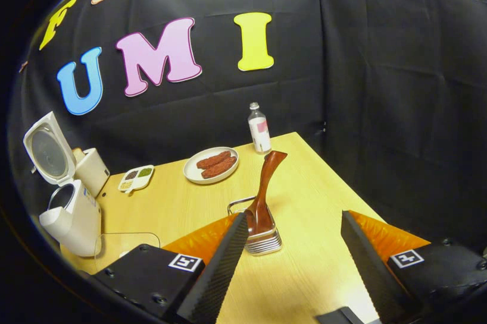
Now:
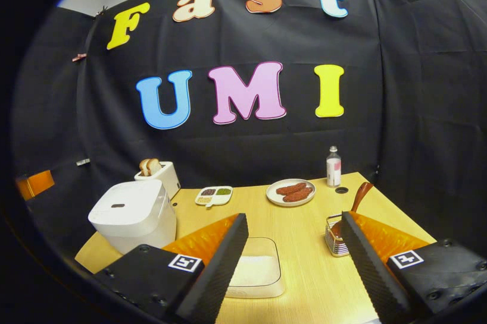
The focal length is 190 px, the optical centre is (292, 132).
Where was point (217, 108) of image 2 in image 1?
[127, 79]
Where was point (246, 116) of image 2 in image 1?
[157, 82]
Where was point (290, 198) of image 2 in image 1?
[210, 172]
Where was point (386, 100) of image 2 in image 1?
[327, 49]
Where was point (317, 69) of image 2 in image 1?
[238, 18]
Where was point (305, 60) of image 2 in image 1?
[223, 11]
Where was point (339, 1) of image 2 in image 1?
out of view
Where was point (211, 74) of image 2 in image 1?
[119, 44]
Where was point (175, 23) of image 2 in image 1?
[92, 6]
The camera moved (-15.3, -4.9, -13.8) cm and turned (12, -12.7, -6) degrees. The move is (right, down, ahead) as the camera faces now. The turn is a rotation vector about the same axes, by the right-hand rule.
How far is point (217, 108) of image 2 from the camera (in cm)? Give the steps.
In image 1: (127, 79)
Lens distortion: too large to triangulate
Estimated depth ≈ 83.4 cm
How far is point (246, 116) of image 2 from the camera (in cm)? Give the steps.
In image 1: (157, 82)
Lens distortion: too large to triangulate
Estimated depth ≈ 87.6 cm
